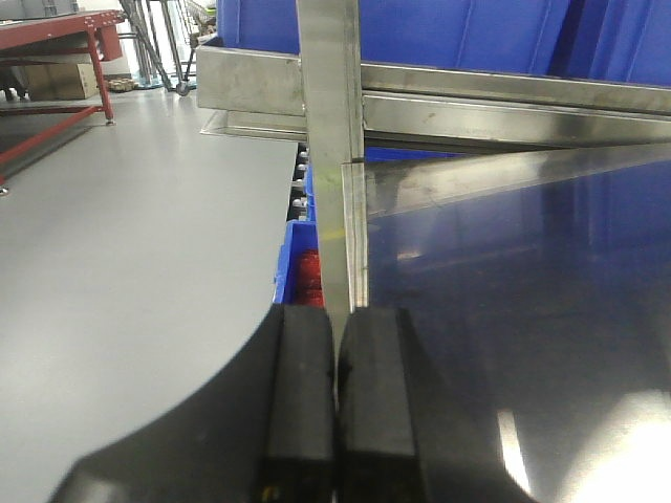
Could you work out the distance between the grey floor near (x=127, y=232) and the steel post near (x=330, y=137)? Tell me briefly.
Around 194.7 cm, point to point.
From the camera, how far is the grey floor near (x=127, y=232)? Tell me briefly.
I'd estimate 231.3 cm.
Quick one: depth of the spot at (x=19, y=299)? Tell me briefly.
The spot at (x=19, y=299) sits about 186.2 cm away.
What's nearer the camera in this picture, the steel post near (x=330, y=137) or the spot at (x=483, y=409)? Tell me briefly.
The spot at (x=483, y=409), I think.
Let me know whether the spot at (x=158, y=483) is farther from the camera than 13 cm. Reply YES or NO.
NO
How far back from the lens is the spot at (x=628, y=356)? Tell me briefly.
It's about 29.0 cm away.
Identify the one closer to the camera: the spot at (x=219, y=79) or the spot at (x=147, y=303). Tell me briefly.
The spot at (x=219, y=79) is closest.
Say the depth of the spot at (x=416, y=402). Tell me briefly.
8.2 cm.
